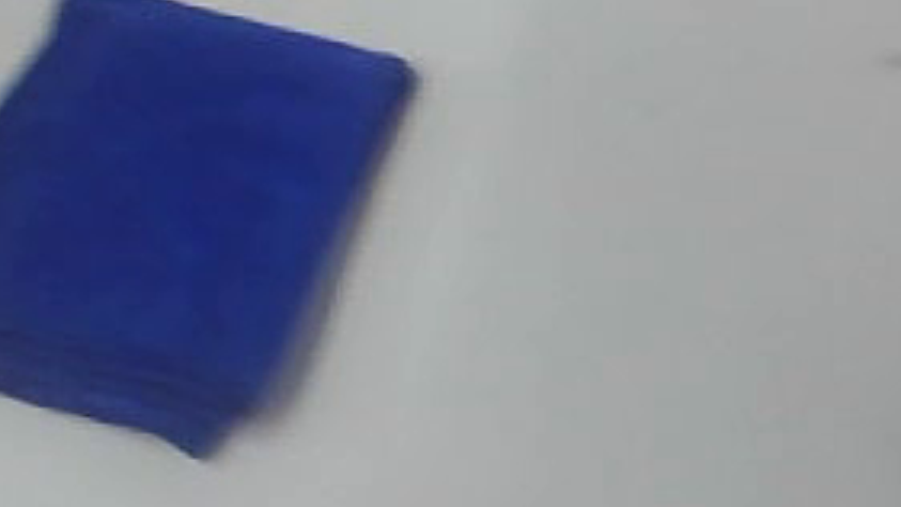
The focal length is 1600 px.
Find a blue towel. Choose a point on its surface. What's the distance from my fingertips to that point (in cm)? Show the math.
Where the fingertips would meet: pixel (349, 461), depth ~ 12.0 cm
Blue towel: pixel (129, 242), depth ~ 61.7 cm
Forward = object depth - fingertip depth = 61.7 - 12.0 = 49.7 cm
Right of the fingertips ~ -8.4 cm
Down from the fingertips ~ 4.5 cm
Distance = sqrt(forward**2 + right**2 + down**2) = sqrt(49.7**2 + (-8.4)**2 + 4.5**2) = 50.6 cm
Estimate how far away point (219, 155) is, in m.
0.632
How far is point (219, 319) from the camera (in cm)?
58.3
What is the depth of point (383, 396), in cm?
55.9
